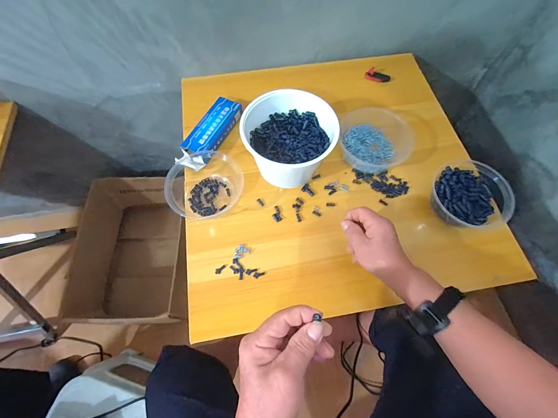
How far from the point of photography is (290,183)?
53.3 centimetres

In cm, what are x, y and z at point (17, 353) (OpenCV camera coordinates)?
(-83.3, 45.9, 87.6)

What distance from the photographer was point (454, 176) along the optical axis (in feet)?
1.607

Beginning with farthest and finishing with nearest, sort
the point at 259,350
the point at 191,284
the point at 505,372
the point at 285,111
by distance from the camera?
the point at 285,111 → the point at 191,284 → the point at 505,372 → the point at 259,350

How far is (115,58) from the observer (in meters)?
0.595

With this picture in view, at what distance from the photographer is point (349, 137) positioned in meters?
0.572

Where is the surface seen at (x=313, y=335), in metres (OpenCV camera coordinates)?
(0.033, 0.121, 0.263)

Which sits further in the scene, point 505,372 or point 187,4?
point 187,4

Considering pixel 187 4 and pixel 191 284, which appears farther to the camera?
pixel 187 4

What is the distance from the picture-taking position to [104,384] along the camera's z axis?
617 mm

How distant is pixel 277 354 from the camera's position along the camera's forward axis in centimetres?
25.6

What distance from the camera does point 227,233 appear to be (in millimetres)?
504

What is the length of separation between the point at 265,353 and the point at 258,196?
326 millimetres

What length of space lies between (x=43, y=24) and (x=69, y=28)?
0.139 ft

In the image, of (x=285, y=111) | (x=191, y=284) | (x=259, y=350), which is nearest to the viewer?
(x=259, y=350)

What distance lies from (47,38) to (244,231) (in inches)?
21.34

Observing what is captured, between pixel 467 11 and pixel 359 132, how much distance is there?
1.594ft

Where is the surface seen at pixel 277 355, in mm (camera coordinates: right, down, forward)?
(-1, 136, 255)

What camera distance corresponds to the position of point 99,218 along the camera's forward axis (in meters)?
0.896

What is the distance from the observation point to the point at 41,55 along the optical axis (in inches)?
22.16

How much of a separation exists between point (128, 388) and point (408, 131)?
0.826 meters

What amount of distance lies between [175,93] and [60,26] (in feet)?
0.788
